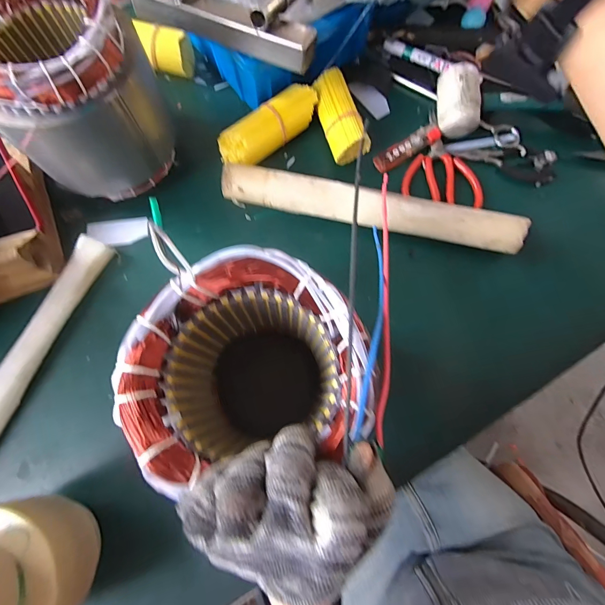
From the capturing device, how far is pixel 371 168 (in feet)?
1.394

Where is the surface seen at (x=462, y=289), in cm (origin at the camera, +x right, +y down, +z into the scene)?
(18.9, -1.5, 39.4)

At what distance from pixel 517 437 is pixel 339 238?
0.996 m

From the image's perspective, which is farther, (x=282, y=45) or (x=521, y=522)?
(x=521, y=522)

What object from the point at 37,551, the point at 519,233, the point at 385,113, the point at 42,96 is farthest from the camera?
the point at 385,113

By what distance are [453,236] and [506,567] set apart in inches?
15.23

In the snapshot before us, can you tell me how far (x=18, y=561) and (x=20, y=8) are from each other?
1.488 feet

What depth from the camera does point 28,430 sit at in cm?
32.9

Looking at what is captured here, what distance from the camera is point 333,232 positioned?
384 mm

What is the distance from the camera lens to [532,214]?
0.418 m

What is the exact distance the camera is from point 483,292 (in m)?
0.387

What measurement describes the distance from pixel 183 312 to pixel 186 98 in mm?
373

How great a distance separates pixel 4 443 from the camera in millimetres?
327

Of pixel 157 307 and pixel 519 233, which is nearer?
pixel 157 307

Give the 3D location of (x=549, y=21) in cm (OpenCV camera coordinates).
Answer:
(16.9, -19.3, 22.8)

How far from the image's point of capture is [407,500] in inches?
18.01

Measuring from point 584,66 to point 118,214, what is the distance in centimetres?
44.8

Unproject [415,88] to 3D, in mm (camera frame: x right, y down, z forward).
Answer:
(149, -284, 441)

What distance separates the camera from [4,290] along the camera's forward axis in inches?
13.88

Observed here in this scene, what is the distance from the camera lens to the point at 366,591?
421 mm

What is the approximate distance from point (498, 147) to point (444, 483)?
1.508 feet

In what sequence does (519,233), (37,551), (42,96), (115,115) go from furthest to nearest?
(519,233)
(115,115)
(42,96)
(37,551)

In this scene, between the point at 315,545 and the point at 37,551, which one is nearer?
the point at 315,545
